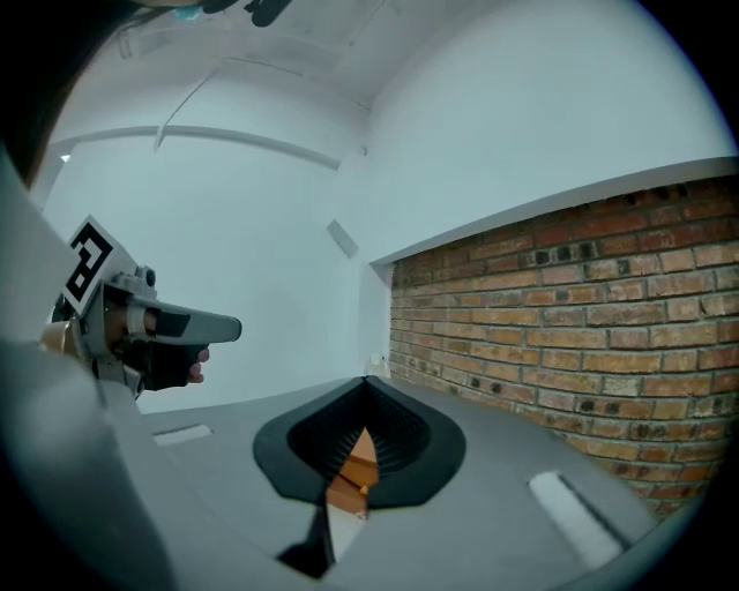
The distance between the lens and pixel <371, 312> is 37.1 in.
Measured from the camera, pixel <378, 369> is 31.7 in away.
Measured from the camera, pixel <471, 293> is 23.1 in away.
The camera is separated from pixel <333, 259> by 39.1 in.
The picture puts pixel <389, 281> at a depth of 39.7 in.
